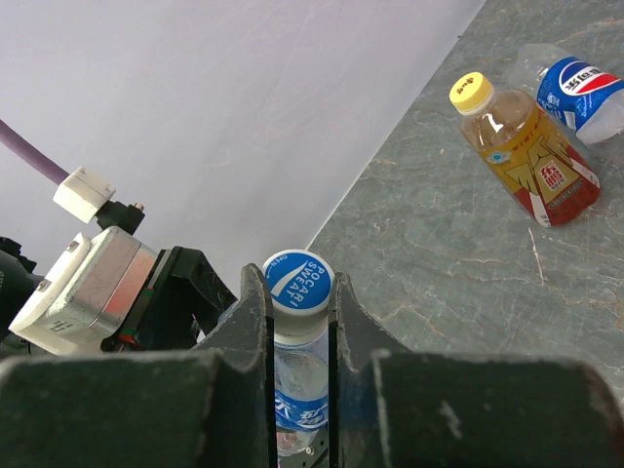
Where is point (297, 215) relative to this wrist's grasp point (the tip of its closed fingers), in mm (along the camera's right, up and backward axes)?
(-24, 58, -642)

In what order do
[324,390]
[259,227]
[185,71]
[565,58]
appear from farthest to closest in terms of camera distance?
[259,227], [185,71], [565,58], [324,390]

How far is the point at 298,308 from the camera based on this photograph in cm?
13.5

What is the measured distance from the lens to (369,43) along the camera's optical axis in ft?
2.257

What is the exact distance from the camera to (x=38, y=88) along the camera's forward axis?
0.557 m

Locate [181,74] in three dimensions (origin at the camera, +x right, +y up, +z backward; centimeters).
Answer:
(-20.7, 25.9, -61.1)

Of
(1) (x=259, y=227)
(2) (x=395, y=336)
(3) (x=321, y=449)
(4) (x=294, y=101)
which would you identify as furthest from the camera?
(1) (x=259, y=227)

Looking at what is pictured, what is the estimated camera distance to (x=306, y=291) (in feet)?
0.452

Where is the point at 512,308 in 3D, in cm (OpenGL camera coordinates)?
(20.5, -7.4, -38.6)

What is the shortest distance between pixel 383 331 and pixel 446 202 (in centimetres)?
46.3

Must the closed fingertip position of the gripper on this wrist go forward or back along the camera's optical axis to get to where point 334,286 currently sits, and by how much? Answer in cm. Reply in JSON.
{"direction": "back", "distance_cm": 1.8}

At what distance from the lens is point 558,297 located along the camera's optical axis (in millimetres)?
356

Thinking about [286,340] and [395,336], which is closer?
[395,336]

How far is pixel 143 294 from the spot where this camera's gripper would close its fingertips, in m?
0.105

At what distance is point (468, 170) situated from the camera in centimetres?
51.1

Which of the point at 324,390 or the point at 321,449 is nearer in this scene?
the point at 324,390

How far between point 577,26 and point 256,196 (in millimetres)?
548

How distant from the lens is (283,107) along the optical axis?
2.253ft

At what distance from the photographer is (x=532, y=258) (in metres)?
0.391

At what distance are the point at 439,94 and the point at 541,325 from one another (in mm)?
423

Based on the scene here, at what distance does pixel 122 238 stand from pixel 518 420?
0.165 metres

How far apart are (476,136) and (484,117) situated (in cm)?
1.8

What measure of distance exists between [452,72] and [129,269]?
0.630 metres

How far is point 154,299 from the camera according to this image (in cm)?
20.5

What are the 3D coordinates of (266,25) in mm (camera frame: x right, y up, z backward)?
(-72, 343, -621)

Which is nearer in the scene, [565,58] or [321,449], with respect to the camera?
[565,58]

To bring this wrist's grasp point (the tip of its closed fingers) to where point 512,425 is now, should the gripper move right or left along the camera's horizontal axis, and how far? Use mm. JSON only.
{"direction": "right", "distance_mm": 18}
